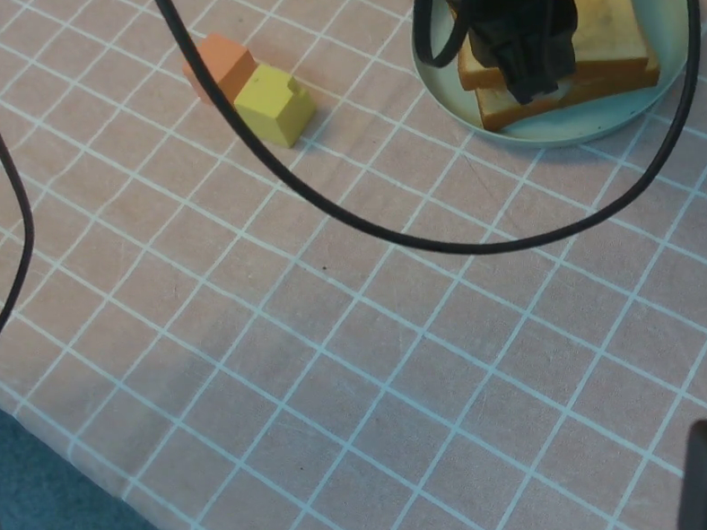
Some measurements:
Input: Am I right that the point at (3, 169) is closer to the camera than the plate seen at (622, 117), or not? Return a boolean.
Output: False
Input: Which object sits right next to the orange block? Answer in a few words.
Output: A yellow block
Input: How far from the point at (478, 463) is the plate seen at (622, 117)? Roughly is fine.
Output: Measured point to point, the plate seen at (622, 117) and the point at (478, 463) are 0.24 m apart.
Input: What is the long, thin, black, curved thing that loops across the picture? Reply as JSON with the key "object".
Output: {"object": "cable"}
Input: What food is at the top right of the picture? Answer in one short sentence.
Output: It is sliced bread.
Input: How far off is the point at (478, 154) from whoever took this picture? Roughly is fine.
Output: The distance between the lens and the point at (478, 154) is 0.53 m.
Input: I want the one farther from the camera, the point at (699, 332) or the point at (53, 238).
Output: Seen from the camera, of the point at (699, 332) and the point at (53, 238) the further one is the point at (53, 238).
